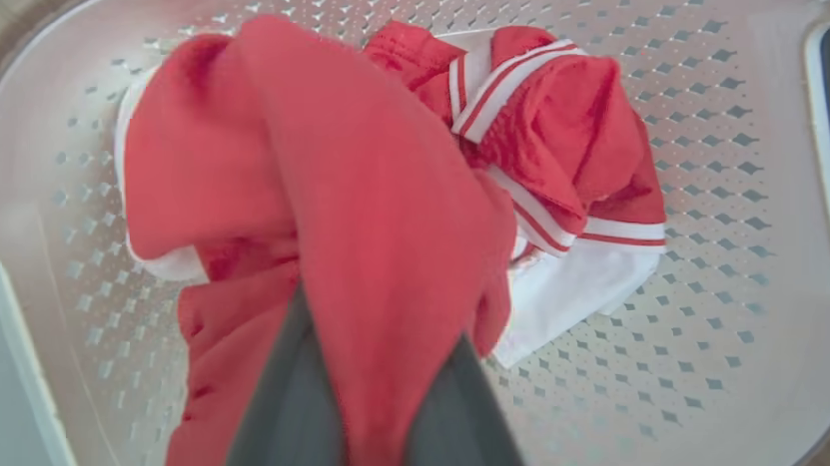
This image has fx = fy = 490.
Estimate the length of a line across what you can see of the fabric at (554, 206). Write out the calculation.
Physical size ≈ 16.6 cm
Endpoints: (480, 35), (600, 312)
Size in the image = √((600 − 480)² + (312 − 35)²) = 302 px
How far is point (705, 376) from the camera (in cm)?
21.6
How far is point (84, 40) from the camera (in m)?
0.142
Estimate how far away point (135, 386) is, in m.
0.180
